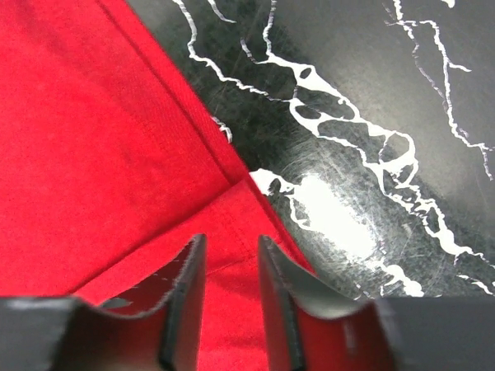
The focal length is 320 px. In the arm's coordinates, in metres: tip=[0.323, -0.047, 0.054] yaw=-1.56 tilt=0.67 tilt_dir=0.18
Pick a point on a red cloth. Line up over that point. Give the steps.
Red cloth: at (102, 164)
Going straight down, the gripper lands at: (241, 219)
Gap right in the picture ~ -0.083 m
Gap up in the picture ~ 0.032 m
Picture right, in the arm's axes = (cos(yaw), sin(yaw)) = (cos(-1.56), sin(-1.56)) = (0.011, -1.000)
Picture up, in the arm's axes = (-sin(yaw), cos(yaw)) = (1.000, 0.011)
Move = gap right * picture right + gap up * picture up = -0.083 * (0.011, -1.000) + 0.032 * (1.000, 0.011) = (0.031, 0.083) m
Goal = tip + move = (0.323, -0.047) + (0.031, 0.083) = (0.354, 0.036) m
Length of the move = sqrt(0.031**2 + 0.083**2) = 0.089 m
Lined up to begin with (within 0.02 m)? 0.089 >= 0.02, so no
